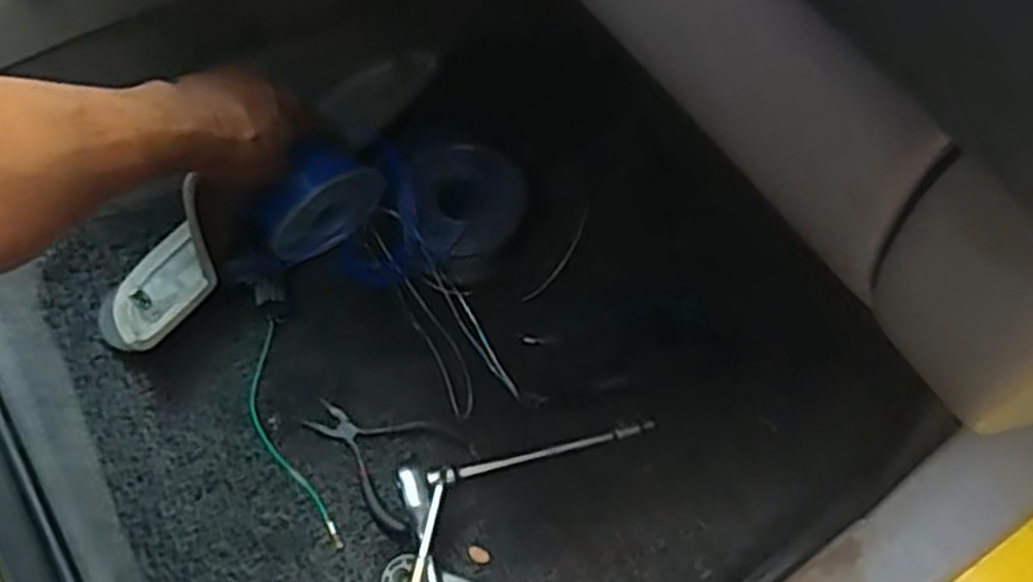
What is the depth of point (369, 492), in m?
0.640
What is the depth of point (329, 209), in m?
0.652
